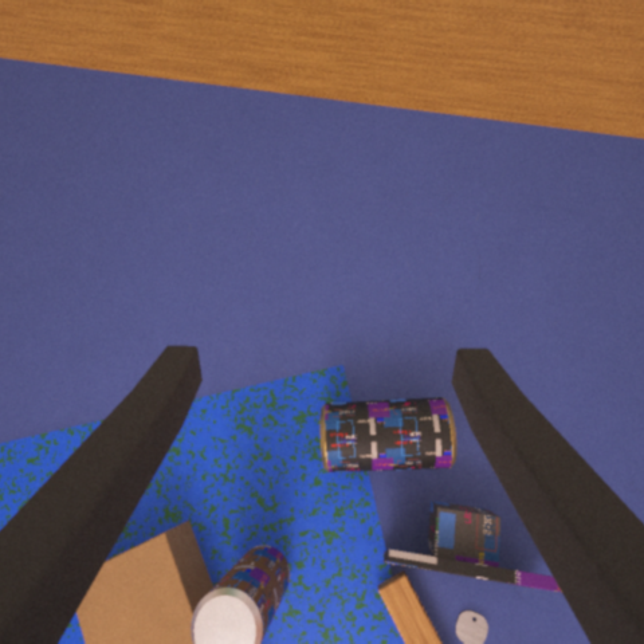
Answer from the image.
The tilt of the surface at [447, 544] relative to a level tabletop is 0 degrees.
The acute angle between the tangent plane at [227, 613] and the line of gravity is 90 degrees.
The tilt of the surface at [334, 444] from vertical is 78 degrees.
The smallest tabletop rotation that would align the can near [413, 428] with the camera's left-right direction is 3 degrees.
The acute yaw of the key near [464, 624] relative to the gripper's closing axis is 70 degrees.
